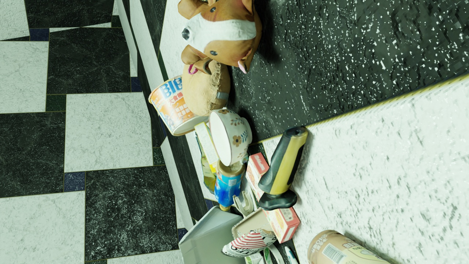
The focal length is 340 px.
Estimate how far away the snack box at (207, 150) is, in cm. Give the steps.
Endpoints: (199, 123), (216, 172)
Physical size ≈ 13.4 cm
Apparent size = √((216 − 199)² + (172 − 123)²) = 52 px
Distance = focal length × physical size / apparent size = 340 × 13.4 / 52 = 87.6 cm
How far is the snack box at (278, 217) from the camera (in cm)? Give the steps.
Endpoints: (250, 155), (292, 237)
Physical size ≈ 16.8 cm
Apparent size = √((292 − 250)² + (237 − 155)²) = 92 px
Distance = focal length × physical size / apparent size = 340 × 16.8 / 92 = 62.1 cm
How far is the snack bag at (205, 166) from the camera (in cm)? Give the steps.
Endpoints: (196, 134), (207, 188)
Physical size ≈ 15.3 cm
Apparent size = √((207 − 196)² + (188 − 134)²) = 55 px
Distance = focal length × physical size / apparent size = 340 × 15.3 / 55 = 94.6 cm
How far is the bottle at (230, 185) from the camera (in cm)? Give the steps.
Endpoints: (231, 164), (227, 211)
Physical size ≈ 11.2 cm
Apparent size = √((231 − 227)² + (211 − 164)²) = 47 px
Distance = focal length × physical size / apparent size = 340 × 11.2 / 47 = 81.0 cm
